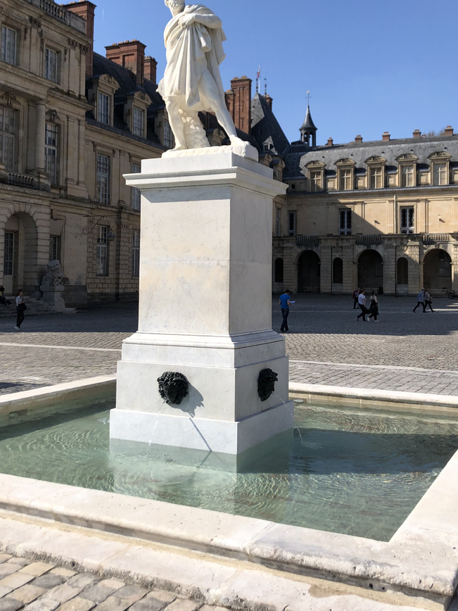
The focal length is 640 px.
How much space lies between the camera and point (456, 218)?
178 ft

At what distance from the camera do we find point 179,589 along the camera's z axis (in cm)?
294

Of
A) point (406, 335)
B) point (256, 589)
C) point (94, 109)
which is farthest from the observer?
point (94, 109)

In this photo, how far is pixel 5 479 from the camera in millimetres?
4000

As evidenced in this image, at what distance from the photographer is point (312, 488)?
4.41m

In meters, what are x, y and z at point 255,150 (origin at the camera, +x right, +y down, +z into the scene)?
(0.23, -1.37, 5.55)

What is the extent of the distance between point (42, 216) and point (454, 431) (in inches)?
1003

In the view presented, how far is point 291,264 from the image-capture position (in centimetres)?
5904

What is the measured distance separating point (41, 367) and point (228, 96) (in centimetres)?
5160

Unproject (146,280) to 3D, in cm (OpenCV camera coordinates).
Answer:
(-71, -22, 551)

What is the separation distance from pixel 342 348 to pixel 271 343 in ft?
30.8

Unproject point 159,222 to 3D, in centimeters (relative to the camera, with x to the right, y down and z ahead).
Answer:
(-60, -72, 547)

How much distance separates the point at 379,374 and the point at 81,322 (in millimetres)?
15140

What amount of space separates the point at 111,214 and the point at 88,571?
114 ft

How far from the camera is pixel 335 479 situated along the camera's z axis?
461 centimetres

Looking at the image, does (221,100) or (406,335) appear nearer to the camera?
(221,100)

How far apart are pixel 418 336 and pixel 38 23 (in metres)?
22.3

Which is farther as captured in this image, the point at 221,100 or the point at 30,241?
the point at 30,241

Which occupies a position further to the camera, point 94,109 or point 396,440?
point 94,109

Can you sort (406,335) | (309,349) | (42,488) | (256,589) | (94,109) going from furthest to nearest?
(94,109) → (406,335) → (309,349) → (42,488) → (256,589)

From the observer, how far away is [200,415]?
5.23 metres

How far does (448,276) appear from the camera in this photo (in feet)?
187

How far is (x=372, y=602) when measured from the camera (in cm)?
275
